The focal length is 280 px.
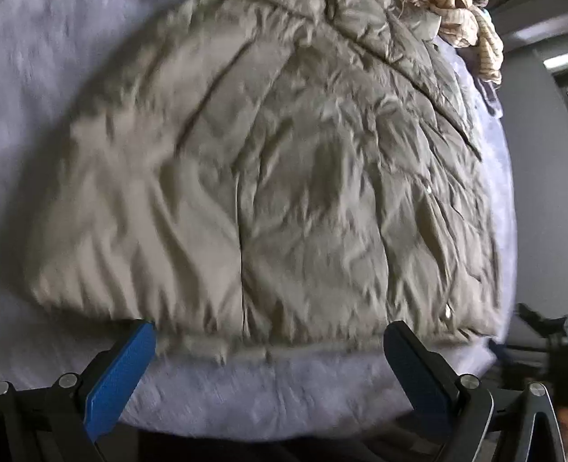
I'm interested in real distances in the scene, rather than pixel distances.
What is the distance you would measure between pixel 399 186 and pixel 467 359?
0.311 meters

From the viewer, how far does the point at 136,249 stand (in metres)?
0.121

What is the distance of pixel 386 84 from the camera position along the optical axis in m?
0.270

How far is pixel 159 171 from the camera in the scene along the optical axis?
142mm

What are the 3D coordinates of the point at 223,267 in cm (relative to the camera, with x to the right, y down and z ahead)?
(-3.2, 2.0, 14.2)

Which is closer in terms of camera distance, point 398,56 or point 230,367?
point 230,367

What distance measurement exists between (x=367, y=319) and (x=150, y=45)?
254mm

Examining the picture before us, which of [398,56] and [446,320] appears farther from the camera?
[398,56]

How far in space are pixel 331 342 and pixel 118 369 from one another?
12.0 centimetres

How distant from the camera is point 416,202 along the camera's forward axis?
223 millimetres

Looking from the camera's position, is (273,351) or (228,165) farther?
(228,165)

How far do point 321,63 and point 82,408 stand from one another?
0.282 meters

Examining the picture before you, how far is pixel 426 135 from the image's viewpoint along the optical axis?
292mm

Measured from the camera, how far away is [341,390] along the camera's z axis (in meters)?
0.188

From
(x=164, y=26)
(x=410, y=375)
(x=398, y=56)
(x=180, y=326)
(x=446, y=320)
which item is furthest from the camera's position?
(x=398, y=56)

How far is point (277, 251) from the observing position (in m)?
0.158

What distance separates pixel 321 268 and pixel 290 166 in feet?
0.232

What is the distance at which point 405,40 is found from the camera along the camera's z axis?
0.987 ft

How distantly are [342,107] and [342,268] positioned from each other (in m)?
0.140

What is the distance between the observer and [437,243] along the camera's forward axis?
216 millimetres

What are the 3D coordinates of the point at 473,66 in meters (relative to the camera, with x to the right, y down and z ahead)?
(0.596, -0.514, 0.581)

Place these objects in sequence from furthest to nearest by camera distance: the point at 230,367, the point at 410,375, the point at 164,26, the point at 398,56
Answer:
1. the point at 398,56
2. the point at 164,26
3. the point at 230,367
4. the point at 410,375

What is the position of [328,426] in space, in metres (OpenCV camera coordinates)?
(0.042, 0.169, 0.192)
